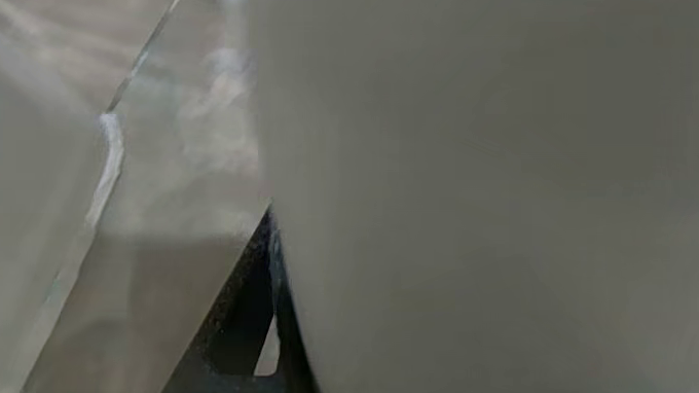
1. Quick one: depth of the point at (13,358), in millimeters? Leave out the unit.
233
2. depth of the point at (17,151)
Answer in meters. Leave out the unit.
0.215
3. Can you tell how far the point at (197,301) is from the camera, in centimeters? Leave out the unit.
25.7
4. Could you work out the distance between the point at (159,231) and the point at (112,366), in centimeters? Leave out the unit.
5.4
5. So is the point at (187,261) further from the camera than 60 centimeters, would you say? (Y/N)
N
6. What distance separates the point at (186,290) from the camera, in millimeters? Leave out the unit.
258
